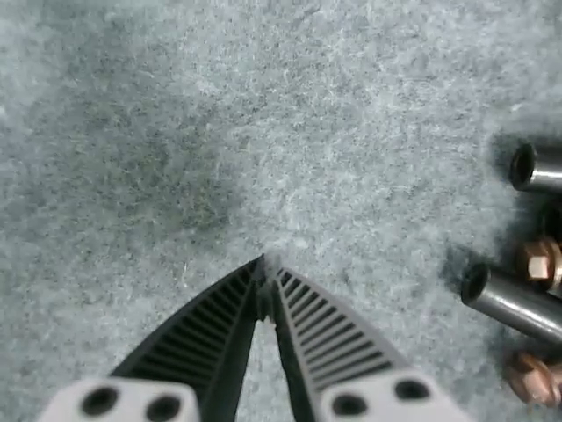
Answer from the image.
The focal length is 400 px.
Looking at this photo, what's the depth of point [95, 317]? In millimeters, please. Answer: 165 mm
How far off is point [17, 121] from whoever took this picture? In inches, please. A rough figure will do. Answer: 7 in
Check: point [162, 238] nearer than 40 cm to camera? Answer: yes
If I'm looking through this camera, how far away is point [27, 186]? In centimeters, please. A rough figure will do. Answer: 17 cm
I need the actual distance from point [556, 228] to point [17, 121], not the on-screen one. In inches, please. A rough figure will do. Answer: 9 in
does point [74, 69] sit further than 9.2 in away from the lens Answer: no
